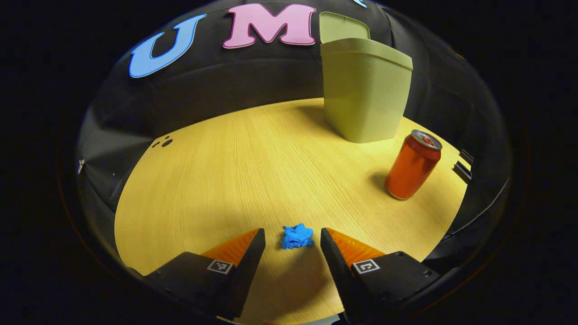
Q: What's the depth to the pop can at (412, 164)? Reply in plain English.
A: From where the picture was taken, the pop can at (412, 164) is about 139 mm away.
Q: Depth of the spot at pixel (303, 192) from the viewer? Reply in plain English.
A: From the viewpoint of this photo, the spot at pixel (303, 192) is 210 mm away.
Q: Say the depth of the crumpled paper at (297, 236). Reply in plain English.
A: The crumpled paper at (297, 236) is at a depth of 146 mm.
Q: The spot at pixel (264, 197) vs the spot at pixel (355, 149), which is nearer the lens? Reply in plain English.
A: Out of the spot at pixel (264, 197) and the spot at pixel (355, 149), closest to the camera is the spot at pixel (264, 197).
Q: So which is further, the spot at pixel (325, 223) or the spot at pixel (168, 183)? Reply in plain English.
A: Of the spot at pixel (325, 223) and the spot at pixel (168, 183), the one farther from the camera is the spot at pixel (168, 183).
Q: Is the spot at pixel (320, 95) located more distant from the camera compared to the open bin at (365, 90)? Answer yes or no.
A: Yes
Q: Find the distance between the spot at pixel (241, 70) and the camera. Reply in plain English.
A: In camera coordinates, the spot at pixel (241, 70) has a depth of 385 mm.
